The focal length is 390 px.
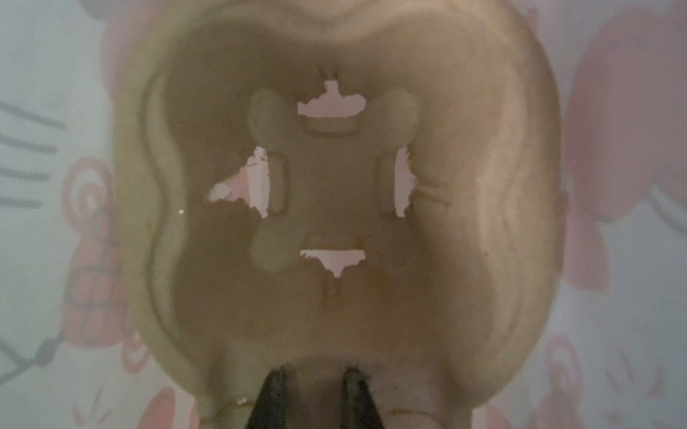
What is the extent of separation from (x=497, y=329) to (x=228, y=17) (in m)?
0.096

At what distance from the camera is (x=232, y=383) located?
0.325ft

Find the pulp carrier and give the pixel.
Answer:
[336, 192]

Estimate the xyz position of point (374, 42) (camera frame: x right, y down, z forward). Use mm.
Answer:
(8, -42, 97)

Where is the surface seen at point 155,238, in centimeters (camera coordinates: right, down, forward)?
(-4.6, 0.5, 9.4)

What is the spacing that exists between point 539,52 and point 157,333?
0.111 metres

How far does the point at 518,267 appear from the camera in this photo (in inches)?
3.96

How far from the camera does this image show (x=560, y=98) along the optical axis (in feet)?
0.320

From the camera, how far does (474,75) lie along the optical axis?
0.325ft

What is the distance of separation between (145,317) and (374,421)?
5.7 cm

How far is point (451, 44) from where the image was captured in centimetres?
9.6

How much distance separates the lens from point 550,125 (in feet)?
0.318

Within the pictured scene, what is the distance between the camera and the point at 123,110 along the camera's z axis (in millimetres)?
88

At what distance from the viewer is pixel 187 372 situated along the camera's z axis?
0.097 meters

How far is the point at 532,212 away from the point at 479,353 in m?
0.034
